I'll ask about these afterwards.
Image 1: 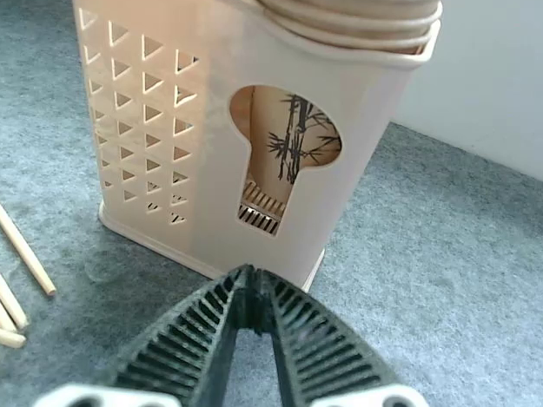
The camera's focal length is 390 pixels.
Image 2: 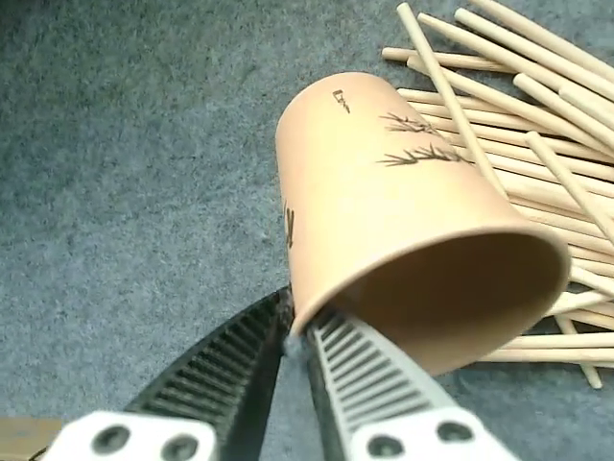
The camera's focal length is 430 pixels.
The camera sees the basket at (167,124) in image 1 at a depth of 17.9 centimeters.
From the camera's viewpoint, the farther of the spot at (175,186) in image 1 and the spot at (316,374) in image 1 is the spot at (175,186) in image 1.
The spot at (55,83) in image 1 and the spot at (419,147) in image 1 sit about 35.1 centimeters from each other.
